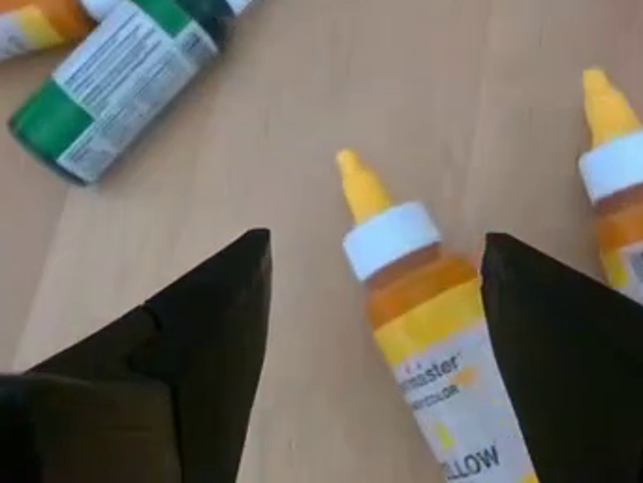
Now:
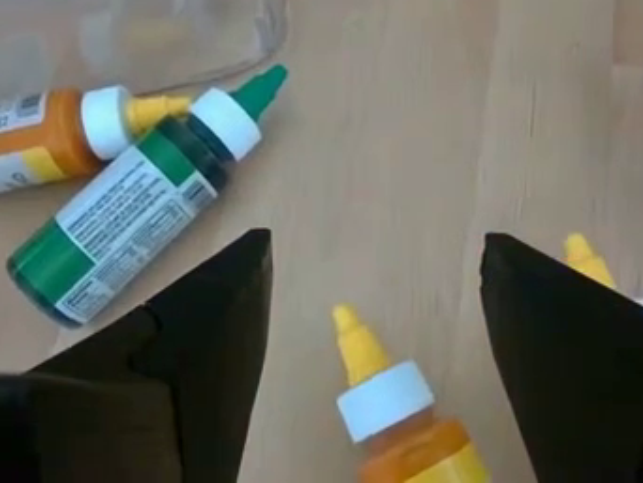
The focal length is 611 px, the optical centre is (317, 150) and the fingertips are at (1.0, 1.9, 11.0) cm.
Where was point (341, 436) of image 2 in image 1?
[348, 276]
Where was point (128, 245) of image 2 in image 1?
[127, 99]
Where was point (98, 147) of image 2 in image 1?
[91, 4]
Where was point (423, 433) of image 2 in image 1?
[428, 266]
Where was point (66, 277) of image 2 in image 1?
[67, 133]
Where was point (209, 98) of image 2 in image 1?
out of view
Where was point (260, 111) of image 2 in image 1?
out of view
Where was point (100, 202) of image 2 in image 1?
[95, 55]
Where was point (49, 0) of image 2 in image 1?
out of view
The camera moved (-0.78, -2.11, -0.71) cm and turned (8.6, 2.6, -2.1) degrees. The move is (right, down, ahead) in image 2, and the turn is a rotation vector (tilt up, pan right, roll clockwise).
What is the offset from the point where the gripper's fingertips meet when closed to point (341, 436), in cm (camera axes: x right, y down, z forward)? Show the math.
Same point in image 1: (348, 276)
Lens distortion: small
Without the rotation = (348, 276) rotated by (-8.6, -2.6, 2.1) degrees = (314, 376)
Shift in y = 376 - 436 = -60 px
Pixels from centre = 376 - 150 = 226 px
Depth = (focal length * move down - pixels from centre * move ahead) / shift = (611 * (-2.11) - 226 * (-0.71)) / (-60) = (-1289.21 - (-160.46)) / (-60) = -1128.75 / (-60) = 18.8 cm
Right of the camera = (x - centre x) * depth / focal length = (341 - 317) * 18.8 / 611 = 0.7 cm
Down from the camera = (y - centre y) * depth / focal length = (436 - 150) * 18.8 / 611 = 8.8 cm
Offset = (right, down, depth) - fingertips = (0.7, 8.8, 18.8) - (1.0, 1.9, 11.0) = (-0.3, 6.9, 7.8) cm
Would the fingertips close on that exact spot? no
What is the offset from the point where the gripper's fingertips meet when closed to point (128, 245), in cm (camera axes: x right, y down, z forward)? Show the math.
Same point in image 1: (127, 99)
Lens distortion: small
Without the rotation = (127, 99) rotated by (-8.6, -2.6, 2.1) degrees = (97, 183)
Shift in y = 183 - 245 = -62 px
Pixels from centre = 183 - 150 = 33 px
Depth = (focal length * move down - pixels from centre * move ahead) / shift = (611 * (-2.11) - 33 * (-0.71)) / (-62) = (-1289.21 - (-23.43)) / (-62) = -1265.78 / (-62) = 20.4 cm
Right of the camera = (x - centre x) * depth / focal length = (128 - 317) * 20.4 / 611 = -6.3 cm
Down from the camera = (y - centre y) * depth / focal length = (245 - 150) * 20.4 / 611 = 3.2 cm
Offset = (right, down, depth) - fingertips = (-6.3, 3.2, 20.4) - (1.0, 1.9, 11.0) = (-7.3, 1.3, 9.4) cm
Would the fingertips close on that exact spot? no
